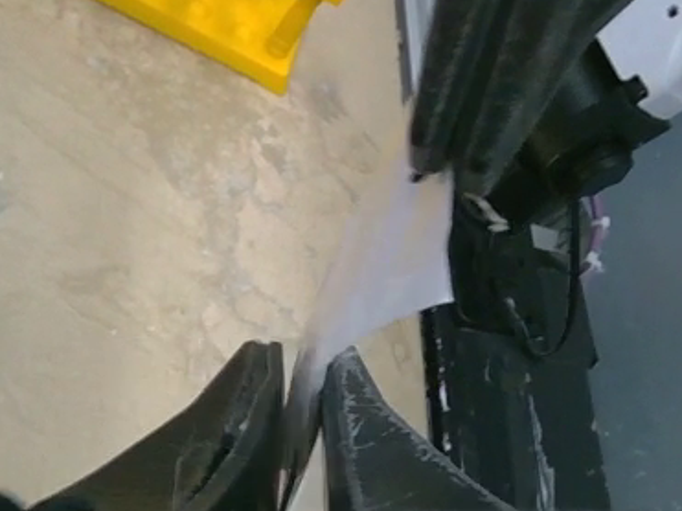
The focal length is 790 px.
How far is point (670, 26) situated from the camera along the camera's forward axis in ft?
1.258

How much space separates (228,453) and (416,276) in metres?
0.041

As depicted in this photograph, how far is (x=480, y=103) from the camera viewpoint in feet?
0.303

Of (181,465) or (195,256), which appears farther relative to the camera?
(195,256)

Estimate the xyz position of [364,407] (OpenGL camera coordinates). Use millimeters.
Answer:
(3, -20, -107)

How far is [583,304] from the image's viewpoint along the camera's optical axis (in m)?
0.536

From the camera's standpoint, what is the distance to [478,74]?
0.300 ft

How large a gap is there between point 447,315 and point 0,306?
24.9 cm

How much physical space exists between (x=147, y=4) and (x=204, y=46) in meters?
0.041

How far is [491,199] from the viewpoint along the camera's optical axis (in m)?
0.494

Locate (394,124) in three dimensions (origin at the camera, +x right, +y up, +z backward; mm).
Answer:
(36, 90, -539)

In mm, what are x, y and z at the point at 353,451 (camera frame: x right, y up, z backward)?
(1, -23, -92)

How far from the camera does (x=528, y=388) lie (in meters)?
0.480

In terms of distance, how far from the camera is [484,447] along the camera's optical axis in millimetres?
444

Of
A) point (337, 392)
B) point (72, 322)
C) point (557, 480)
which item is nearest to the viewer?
point (337, 392)

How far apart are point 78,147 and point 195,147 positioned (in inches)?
2.63

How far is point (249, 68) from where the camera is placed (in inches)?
19.12

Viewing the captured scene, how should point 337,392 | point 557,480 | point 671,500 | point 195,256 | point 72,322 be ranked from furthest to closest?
1. point 671,500
2. point 557,480
3. point 195,256
4. point 72,322
5. point 337,392

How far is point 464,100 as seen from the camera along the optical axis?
3.68 inches

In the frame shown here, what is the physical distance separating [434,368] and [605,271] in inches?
7.20

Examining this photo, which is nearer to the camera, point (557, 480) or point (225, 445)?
point (225, 445)

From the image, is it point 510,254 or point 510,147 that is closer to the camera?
point 510,147

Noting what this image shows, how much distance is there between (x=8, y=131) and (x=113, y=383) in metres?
0.140
